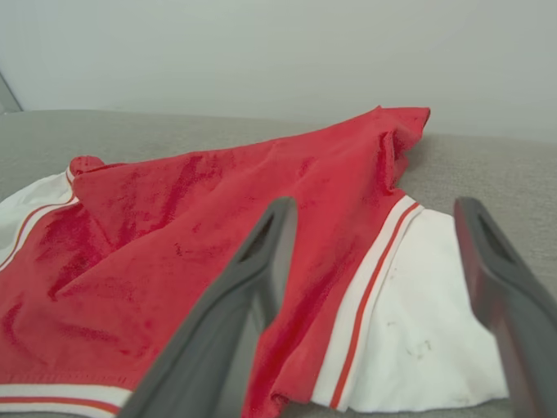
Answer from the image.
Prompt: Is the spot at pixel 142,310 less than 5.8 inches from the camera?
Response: No

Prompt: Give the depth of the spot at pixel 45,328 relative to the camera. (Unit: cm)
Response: It's roughly 26.0 centimetres from the lens.

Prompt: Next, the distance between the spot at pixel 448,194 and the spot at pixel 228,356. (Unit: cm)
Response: Straight line: 26.4 centimetres.

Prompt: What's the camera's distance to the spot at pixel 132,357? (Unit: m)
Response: Close to 0.240 metres.

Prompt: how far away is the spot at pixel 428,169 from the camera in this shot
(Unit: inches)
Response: About 13.0 inches.

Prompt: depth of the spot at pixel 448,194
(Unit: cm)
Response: It's about 29.3 centimetres away.

